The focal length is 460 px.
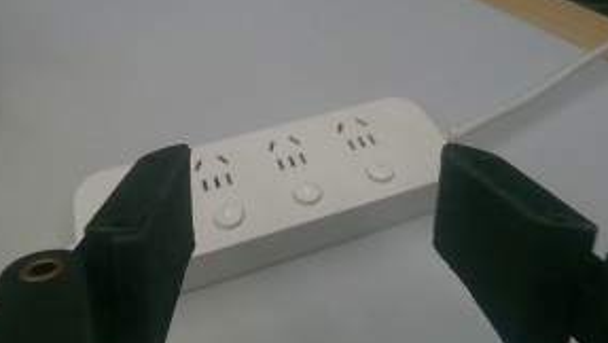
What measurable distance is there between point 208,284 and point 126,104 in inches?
6.02

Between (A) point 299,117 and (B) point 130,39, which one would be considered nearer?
(A) point 299,117

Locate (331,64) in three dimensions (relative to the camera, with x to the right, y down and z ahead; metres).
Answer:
(0.021, -0.083, 0.355)

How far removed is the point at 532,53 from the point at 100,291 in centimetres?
38.5

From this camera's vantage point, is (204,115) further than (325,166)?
Yes

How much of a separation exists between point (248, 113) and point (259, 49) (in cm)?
7.3

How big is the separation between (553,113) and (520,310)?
0.295 m

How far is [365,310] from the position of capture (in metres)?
0.235

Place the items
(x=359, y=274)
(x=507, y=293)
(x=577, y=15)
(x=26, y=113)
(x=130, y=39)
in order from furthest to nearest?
(x=577, y=15) > (x=130, y=39) > (x=26, y=113) > (x=359, y=274) > (x=507, y=293)

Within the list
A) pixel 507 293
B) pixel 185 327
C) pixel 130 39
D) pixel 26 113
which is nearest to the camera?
pixel 507 293

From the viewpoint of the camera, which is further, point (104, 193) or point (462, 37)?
point (462, 37)

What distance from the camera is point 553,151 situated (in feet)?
1.013

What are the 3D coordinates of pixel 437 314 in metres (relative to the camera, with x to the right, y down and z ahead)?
(0.065, 0.070, 0.237)

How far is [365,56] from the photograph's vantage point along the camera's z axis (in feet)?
1.189

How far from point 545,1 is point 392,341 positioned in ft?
1.203

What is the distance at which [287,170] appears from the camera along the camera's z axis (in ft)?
0.809

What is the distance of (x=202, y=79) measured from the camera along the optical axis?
1.106 ft

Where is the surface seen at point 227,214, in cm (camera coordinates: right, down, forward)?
(-3.8, 2.1, 22.6)

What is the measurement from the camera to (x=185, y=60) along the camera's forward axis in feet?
1.150

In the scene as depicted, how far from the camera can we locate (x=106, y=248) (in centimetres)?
6.8

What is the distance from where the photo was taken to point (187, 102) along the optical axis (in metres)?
0.320

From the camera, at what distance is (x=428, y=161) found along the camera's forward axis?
256mm

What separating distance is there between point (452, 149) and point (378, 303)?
0.515 ft
